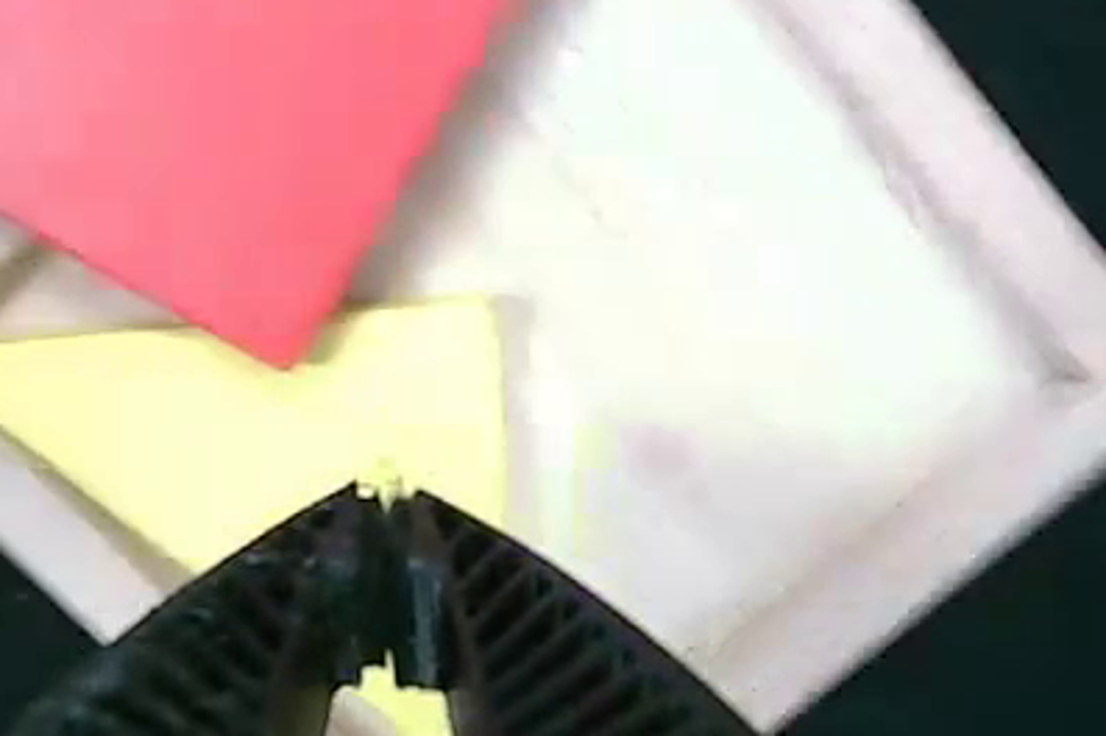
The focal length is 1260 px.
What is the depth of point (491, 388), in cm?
15.7
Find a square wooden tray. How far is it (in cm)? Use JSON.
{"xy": [828, 349], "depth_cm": 16.4}
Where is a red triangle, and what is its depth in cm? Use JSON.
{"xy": [201, 101], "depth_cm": 13.6}
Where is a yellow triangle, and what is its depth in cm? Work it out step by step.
Pixel: (196, 441)
Opposite edges: (37, 458), (501, 421)
Size in pixels = sqrt((501 - 37)^2 + (458 - 421)^2) = 465 px
Actual size: about 5.7 cm
Depth = focal length * actual size / size in pixels = 1260 * 5.7 / 465 = 15.4 cm
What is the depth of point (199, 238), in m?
0.139
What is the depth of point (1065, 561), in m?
0.174
